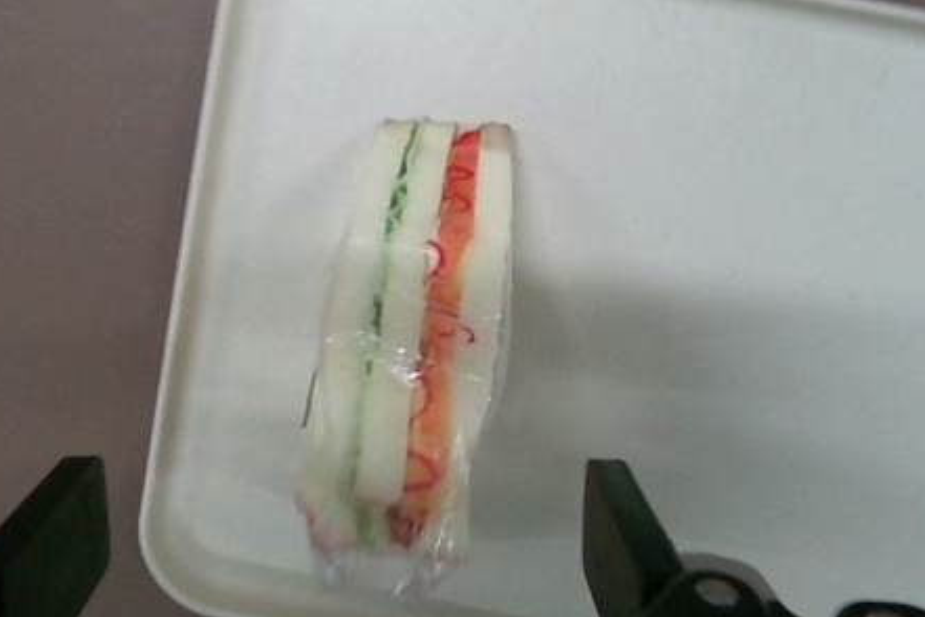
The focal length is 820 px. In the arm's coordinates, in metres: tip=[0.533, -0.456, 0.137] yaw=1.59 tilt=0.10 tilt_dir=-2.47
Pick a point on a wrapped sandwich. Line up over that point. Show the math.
Wrapped sandwich: at (418, 349)
Where the gripper would land: (380, 385)
Offset right in the image ≈ 0.010 m
Offset up in the image ≈ 0.008 m
Image right, in the arm's axes = (cos(yaw), sin(yaw)) = (cos(1.59), sin(1.59)) = (-0.019, 1.000)
Image up, in the arm's axes = (-sin(yaw), cos(yaw)) = (-1.000, -0.019)
Move = offset right × image right + offset up × image up = 0.010 × (-0.019, 1.000) + 0.008 × (-1.000, -0.019) = (-0.008, 0.010) m
Goal = tip + move = (0.533, -0.456) + (-0.008, 0.010) = (0.525, -0.446) m
Distance to move = √((-0.008)² + 0.010²) = 0.013 m
Lined up before the move (within 0.02 m)? 0.013 < 0.02, so yes
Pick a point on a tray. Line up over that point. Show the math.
Tray: at (743, 223)
Where the gripper would land: (380, 385)
Offset right in the image ≈ 0.123 m
Offset up in the image ≈ 0.036 m
Image right, in the arm's axes = (cos(yaw), sin(yaw)) = (cos(1.59), sin(1.59)) = (-0.019, 1.000)
Image up, in the arm's axes = (-sin(yaw), cos(yaw)) = (-1.000, -0.019)
Move = offset right × image right + offset up × image up = 0.123 × (-0.019, 1.000) + 0.036 × (-1.000, -0.019) = (-0.038, 0.122) m
Goal = tip + move = (0.533, -0.456) + (-0.038, 0.122) = (0.495, -0.334) m
Distance to move = √((-0.038)² + 0.122²) = 0.128 m
Lined up before the move (within 0.02 m)? 0.128 ≥ 0.02, so no
